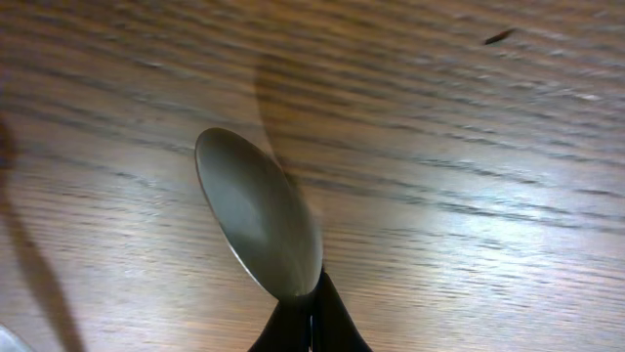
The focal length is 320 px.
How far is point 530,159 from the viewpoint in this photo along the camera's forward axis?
0.07 meters

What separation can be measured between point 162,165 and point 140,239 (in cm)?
2.6

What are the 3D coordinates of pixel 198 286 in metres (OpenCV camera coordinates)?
(-0.036, 0.034, 0.098)

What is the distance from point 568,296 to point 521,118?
0.225 ft

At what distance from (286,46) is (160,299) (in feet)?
0.29

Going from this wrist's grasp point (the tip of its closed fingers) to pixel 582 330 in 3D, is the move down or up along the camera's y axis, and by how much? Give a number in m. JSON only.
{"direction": "down", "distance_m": 0.019}

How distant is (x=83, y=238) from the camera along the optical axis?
8.8 cm

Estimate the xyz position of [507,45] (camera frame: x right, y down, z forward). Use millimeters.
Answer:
(38, -26, 62)

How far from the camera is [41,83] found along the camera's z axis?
2.60 inches

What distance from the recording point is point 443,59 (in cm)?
6.3

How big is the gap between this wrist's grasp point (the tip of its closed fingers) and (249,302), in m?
0.02

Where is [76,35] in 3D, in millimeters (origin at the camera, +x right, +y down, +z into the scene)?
(-46, -28, 61)

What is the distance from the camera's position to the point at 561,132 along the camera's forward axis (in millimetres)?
71

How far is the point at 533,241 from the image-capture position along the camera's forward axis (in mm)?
88

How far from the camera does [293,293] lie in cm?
7.9

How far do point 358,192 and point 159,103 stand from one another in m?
0.05

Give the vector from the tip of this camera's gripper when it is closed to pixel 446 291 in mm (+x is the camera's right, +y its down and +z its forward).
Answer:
(43, 2, 3)

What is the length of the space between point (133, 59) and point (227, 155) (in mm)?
27

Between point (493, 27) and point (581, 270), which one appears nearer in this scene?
point (493, 27)

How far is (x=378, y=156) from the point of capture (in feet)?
0.24

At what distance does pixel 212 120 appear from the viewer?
0.07 metres

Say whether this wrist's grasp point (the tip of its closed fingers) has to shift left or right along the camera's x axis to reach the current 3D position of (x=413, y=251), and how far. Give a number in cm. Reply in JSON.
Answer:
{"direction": "right", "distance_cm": 2.9}

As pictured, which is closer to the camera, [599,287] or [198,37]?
[198,37]

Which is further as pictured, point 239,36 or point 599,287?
point 599,287

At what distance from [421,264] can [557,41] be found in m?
0.06
